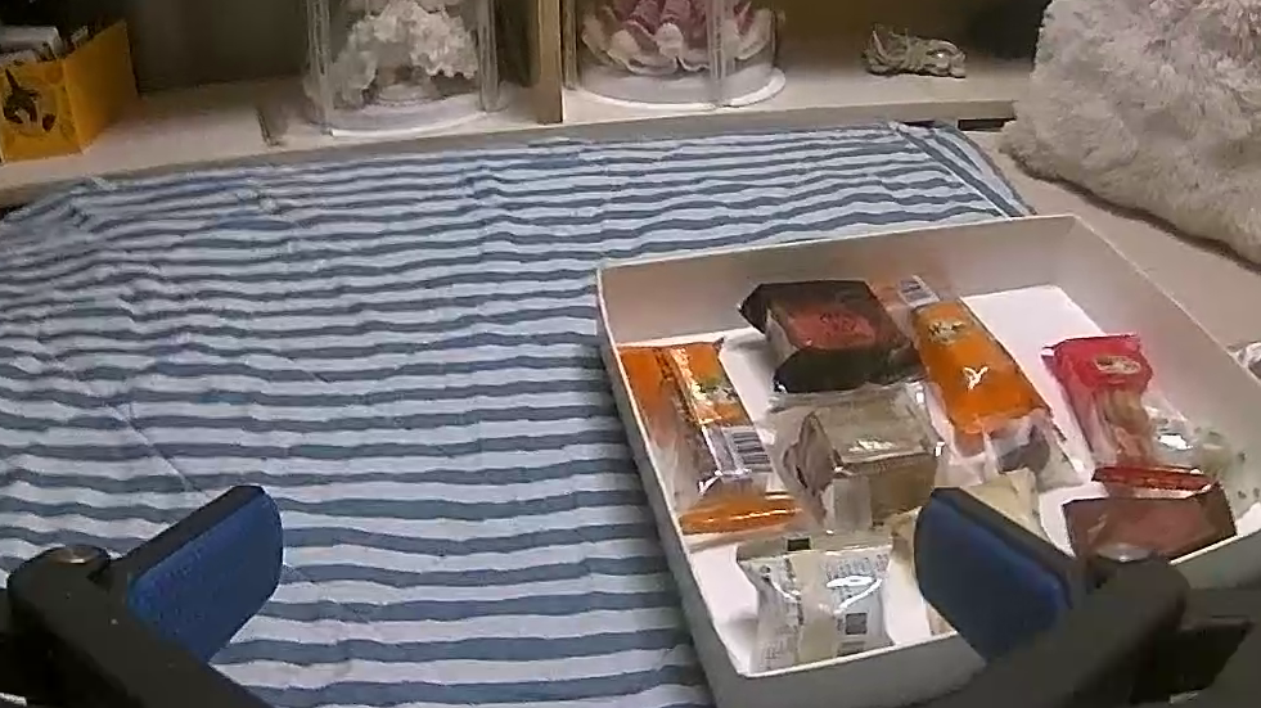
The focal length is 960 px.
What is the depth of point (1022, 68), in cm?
93.7
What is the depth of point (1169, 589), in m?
0.08
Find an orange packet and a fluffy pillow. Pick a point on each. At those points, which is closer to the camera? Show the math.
Orange packet: pixel (711, 450), depth ≈ 43.3 cm
Fluffy pillow: pixel (1246, 16), depth ≈ 59.6 cm
Comparison: 43.3 < 59.6
Closer to the camera: orange packet
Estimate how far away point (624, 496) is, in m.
0.45
